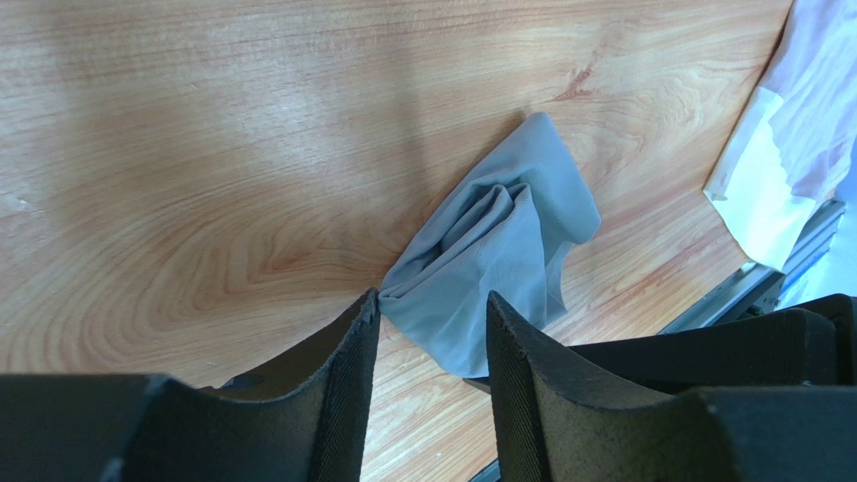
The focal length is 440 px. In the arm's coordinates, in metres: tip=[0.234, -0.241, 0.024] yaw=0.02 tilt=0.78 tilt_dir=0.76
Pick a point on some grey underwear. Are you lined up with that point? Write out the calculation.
Grey underwear: pixel (493, 251)
Going straight down, the gripper lands at: (431, 300)
Gap right in the image ≈ 0.021 m
Gap up in the image ≈ 0.016 m
Image right, in the arm's axes = (cos(yaw), sin(yaw)) = (cos(0.02), sin(0.02)) = (1.000, 0.020)
Image up, in the arm's axes = (-sin(yaw), cos(yaw)) = (-0.020, 1.000)
Move = gap right × image right + gap up × image up = 0.021 × (1.000, 0.020) + 0.016 × (-0.020, 1.000) = (0.021, 0.016) m
Target = tip + move = (0.234, -0.241) + (0.021, 0.016) = (0.255, -0.225) m
Length of the move = √(0.021² + 0.016²) = 0.026 m
Lined up (within 0.02 m)? 0.026 ≥ 0.02, so no
